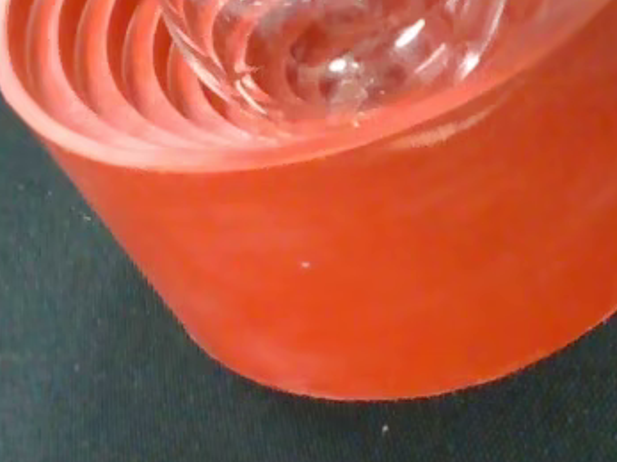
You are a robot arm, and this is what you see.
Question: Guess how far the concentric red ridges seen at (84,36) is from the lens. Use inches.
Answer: 6.0

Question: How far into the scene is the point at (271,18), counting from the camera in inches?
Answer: 5.6

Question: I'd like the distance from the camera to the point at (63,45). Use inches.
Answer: 5.8

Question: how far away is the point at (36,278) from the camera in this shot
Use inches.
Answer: 7.3

